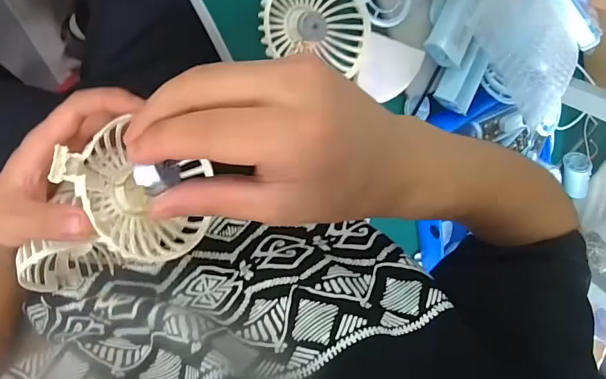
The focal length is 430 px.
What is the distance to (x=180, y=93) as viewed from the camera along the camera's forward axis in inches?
6.89

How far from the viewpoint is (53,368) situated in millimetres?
225

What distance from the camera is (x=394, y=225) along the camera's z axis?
0.454m

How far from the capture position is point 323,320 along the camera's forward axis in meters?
0.253

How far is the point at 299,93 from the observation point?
0.166m

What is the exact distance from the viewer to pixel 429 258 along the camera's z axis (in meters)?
0.467

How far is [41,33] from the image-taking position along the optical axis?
2.488 ft

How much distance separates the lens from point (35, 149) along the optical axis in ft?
0.725
